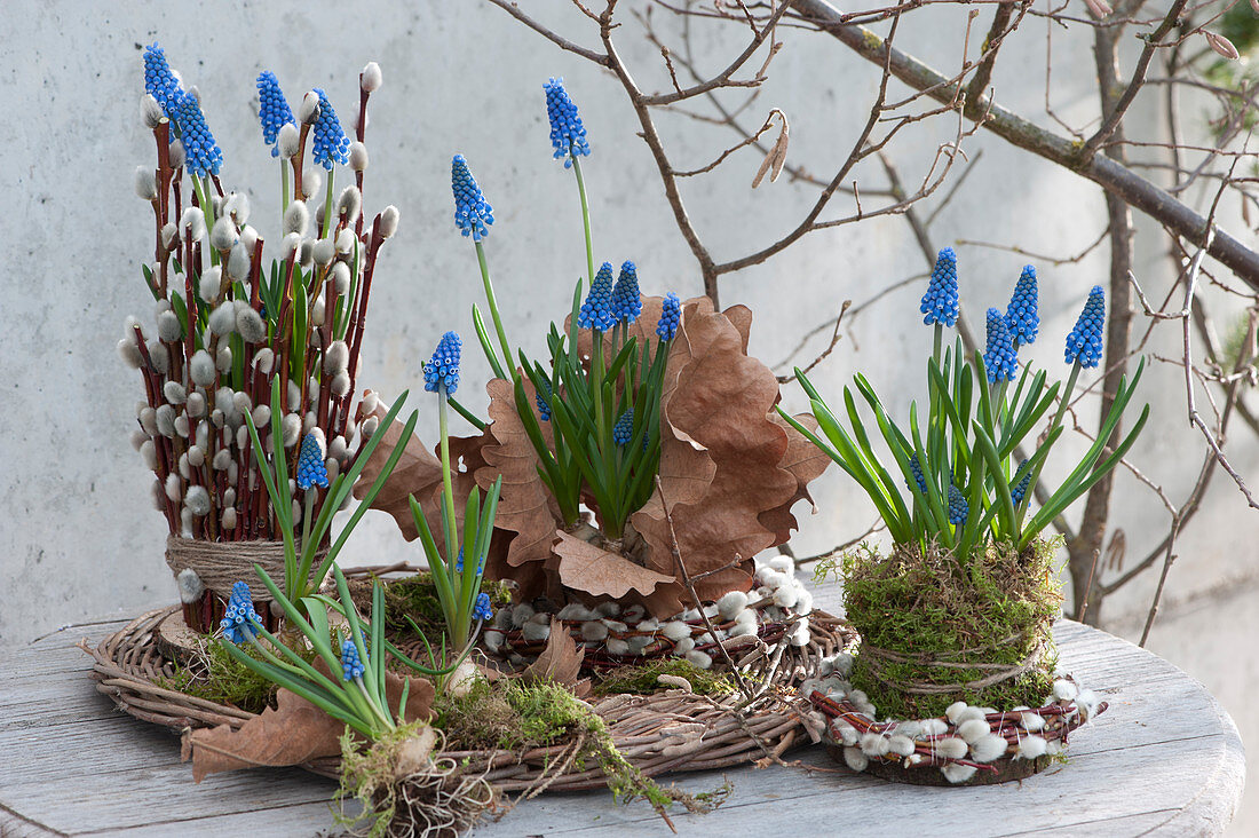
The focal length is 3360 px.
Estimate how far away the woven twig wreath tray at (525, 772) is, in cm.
169.1
